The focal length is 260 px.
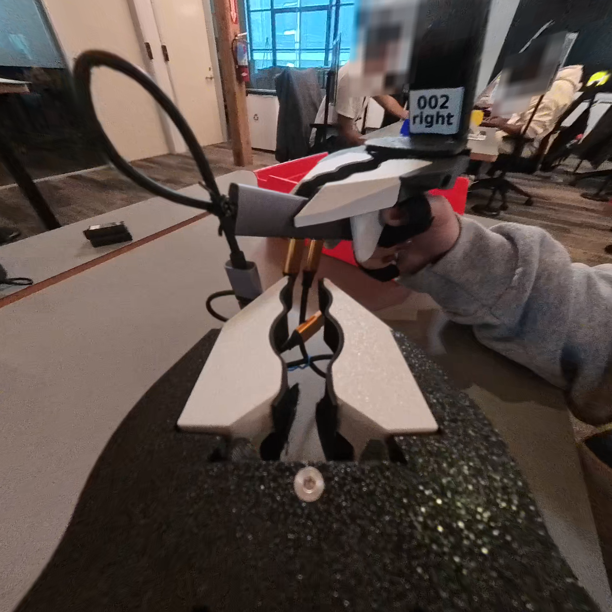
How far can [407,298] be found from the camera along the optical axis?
1.132ft

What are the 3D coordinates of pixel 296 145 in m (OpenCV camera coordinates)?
(-0.078, -1.293, 2.065)

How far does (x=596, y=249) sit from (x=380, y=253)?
2.897m

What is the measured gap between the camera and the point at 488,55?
410.0 centimetres

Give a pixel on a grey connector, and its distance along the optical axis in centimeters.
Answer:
(243,278), 12.0 centimeters

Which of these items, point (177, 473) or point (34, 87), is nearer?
point (177, 473)

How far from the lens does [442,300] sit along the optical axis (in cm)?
26.1

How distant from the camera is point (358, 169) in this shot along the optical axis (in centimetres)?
17.8

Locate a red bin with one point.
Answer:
(281, 175)

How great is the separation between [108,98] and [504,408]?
4577mm

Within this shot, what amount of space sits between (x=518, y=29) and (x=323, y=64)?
9.221ft

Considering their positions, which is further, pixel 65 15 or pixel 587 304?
pixel 65 15

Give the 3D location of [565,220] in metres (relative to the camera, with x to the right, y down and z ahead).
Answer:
(2.490, -0.822, 2.466)

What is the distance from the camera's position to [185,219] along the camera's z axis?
511 millimetres

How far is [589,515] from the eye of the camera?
17.4 cm

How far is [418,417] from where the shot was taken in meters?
0.066

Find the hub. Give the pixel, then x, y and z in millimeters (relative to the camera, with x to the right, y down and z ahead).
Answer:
(265, 212), at (-19, -44, 121)

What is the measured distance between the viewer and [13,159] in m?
1.322

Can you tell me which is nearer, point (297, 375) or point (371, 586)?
point (371, 586)

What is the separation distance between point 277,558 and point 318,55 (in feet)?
19.959
